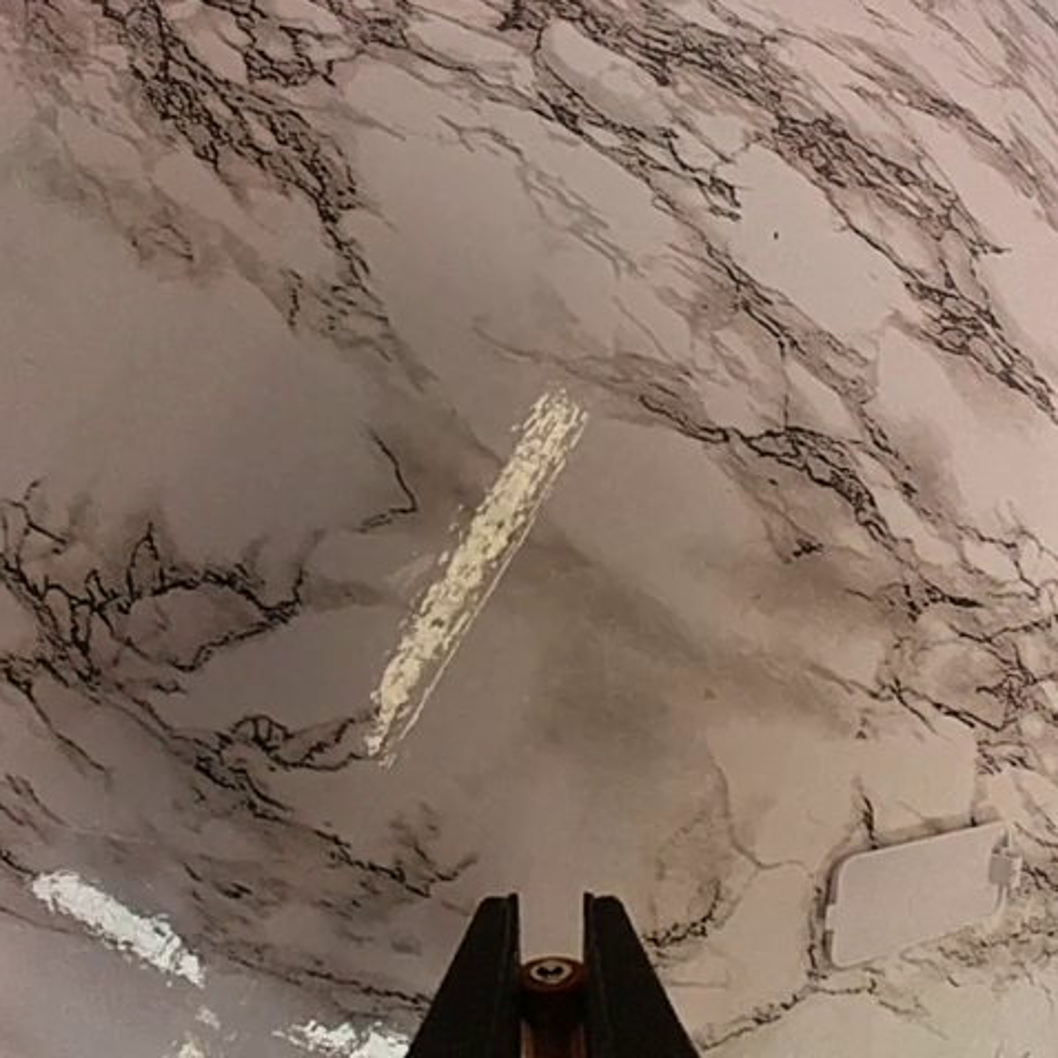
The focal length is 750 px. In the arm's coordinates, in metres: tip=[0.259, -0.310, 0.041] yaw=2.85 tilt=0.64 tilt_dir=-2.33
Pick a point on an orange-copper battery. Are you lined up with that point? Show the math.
Orange-copper battery: at (553, 977)
Going straight down, the gripper lands at: (489, 862)
Offset right in the image ≈ -0.004 m
Offset up in the image ≈ -0.001 m
Image right, in the arm's axes = (cos(yaw), sin(yaw)) = (cos(2.85), sin(2.85)) = (-0.958, 0.287)
Image up, in the arm's axes = (-sin(yaw), cos(yaw)) = (-0.287, -0.958)
Move = offset right × image right + offset up × image up = -0.004 × (-0.958, 0.287) + (-0.001) × (-0.287, -0.958) = (0.004, 0.000) m
Target = tip + move = (0.259, -0.310) + (0.004, 0.000) = (0.263, -0.310) m
Distance to move = √(0.004² + 0.000²) = 0.004 m
Lined up (within 0.02 m)? 0.004 < 0.02, so yes
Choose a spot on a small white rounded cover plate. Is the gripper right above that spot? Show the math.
Small white rounded cover plate: at (914, 892)
Going straight down, the gripper lands at: (489, 862)
Offset right in the image ≈ 0.102 m
Offset up in the image ≈ -0.024 m
Image right, in the arm's axes = (cos(yaw), sin(yaw)) = (cos(2.85), sin(2.85)) = (-0.958, 0.287)
Image up, in the arm's axes = (-sin(yaw), cos(yaw)) = (-0.287, -0.958)
Move = offset right × image right + offset up × image up = 0.102 × (-0.958, 0.287) + (-0.024) × (-0.287, -0.958) = (-0.091, 0.052) m
Target = tip + move = (0.259, -0.310) + (-0.091, 0.052) = (0.168, -0.258) m
Distance to move = √((-0.091)² + 0.052²) = 0.105 m
Lined up (within 0.02 m)? 0.105 ≥ 0.02, so no
